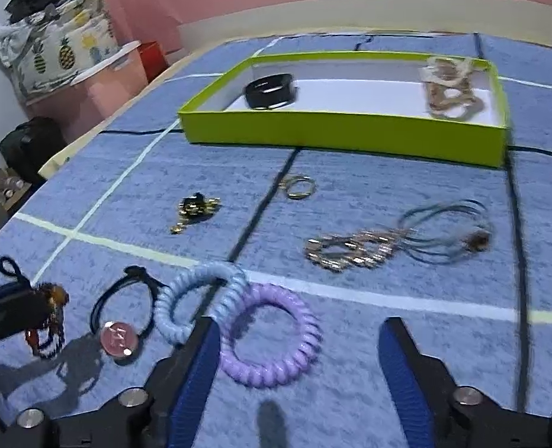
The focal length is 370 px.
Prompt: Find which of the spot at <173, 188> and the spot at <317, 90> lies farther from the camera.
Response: The spot at <317, 90>.

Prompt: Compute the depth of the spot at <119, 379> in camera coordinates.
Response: 16.6 cm.

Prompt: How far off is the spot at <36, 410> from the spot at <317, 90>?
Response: 37.0 cm.

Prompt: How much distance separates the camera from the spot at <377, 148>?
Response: 25.8 cm.

